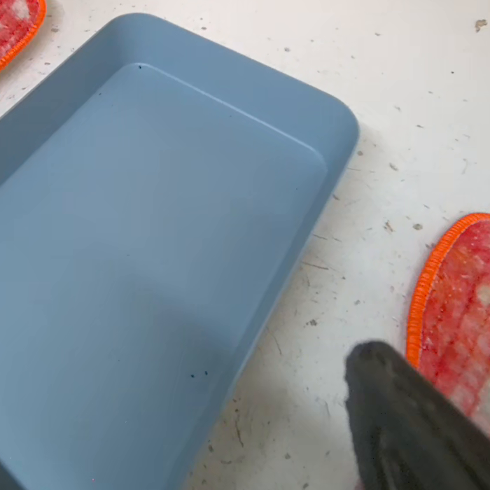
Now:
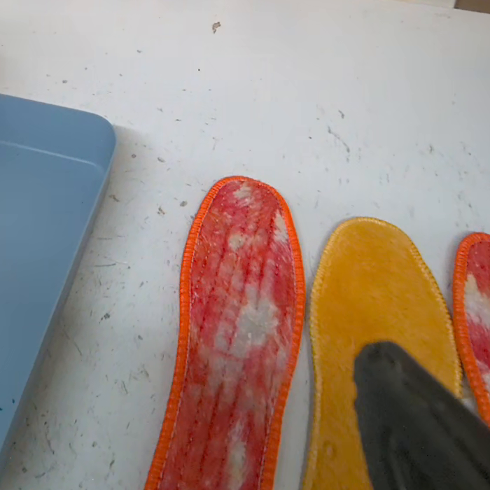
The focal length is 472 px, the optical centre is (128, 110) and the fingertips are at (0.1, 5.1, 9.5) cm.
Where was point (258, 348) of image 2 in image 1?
out of view
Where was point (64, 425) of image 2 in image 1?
[256, 421]
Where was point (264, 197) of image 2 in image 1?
out of view
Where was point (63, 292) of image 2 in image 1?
[274, 282]
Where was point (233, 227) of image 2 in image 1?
[485, 276]
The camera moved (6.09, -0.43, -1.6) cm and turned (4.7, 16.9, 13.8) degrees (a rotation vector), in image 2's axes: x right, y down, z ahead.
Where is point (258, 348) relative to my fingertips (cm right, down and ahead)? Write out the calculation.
Same point in image 1: out of view, so can't triangulate
Depth ≈ 26.2 cm
Right of the camera ≈ 7.2 cm
Down from the camera ≈ 12.3 cm
From the fingertips = (right, down, depth) − fingertips = (7.2, 12.3, 26.2) − (0.1, 5.1, 9.5) = (7.1, 7.2, 16.7) cm
Between the fingers? no
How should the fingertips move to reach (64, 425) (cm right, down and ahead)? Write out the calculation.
Same point in image 1: (256, 421)
Lens distortion: small
With the camera's turn undone = (256, 421) rotated by (-4.7, -16.9, -13.8) degrees = (192, 435)
Shift in x = 192 − 64 = 128 px
Pixels from centre = 192 − 128 = 64 px
Depth = (focal length × move right − pixels from centre × move ahead) ÷ shift = (472 × 6.09 − 64 × (-1.6)) ÷ 128 = (2874.48 − (-102.4)) ÷ 128 = 2976.88 ÷ 128 = 23.3 cm
Right of the camera ≈ -3.2 cm
Down from the camera ≈ 14.6 cm
From the fingertips = (right, down, depth) − fingertips = (-3.2, 14.6, 23.3) − (0.1, 5.1, 9.5) = (-3.3, 9.5, 13.8) cm
Between the fingers? no
